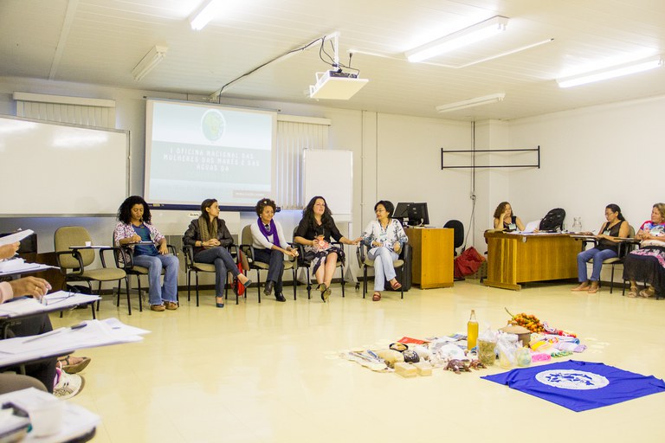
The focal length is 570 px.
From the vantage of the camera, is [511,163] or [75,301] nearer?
[75,301]

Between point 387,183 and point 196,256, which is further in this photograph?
point 387,183

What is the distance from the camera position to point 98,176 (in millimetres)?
6477

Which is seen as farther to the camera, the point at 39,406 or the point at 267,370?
the point at 267,370

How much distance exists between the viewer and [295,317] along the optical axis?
5535 millimetres

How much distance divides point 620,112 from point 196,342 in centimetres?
658

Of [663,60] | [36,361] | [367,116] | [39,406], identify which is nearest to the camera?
[39,406]

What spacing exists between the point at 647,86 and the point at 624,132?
102 cm

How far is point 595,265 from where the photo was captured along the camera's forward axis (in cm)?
757

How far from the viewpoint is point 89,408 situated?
2.96 m

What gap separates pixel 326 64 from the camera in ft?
19.6

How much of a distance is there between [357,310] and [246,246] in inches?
61.4

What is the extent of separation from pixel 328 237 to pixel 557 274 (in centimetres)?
342

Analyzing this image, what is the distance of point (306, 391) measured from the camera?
328cm

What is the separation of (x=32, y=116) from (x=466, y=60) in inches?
189

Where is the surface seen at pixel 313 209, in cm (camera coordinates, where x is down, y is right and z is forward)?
(-14, -23, 707)

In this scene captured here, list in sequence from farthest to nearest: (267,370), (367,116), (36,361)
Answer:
1. (367,116)
2. (267,370)
3. (36,361)

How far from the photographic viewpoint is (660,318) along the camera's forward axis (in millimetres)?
5594

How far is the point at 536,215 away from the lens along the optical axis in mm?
9109

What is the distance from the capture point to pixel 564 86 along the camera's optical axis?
6.84 metres

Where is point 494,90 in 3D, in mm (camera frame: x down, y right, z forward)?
(-1655, 2048, 7215)

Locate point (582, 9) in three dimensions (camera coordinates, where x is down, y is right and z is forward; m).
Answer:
(-1.63, 1.92, 4.40)

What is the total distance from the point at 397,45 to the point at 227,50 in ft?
5.40
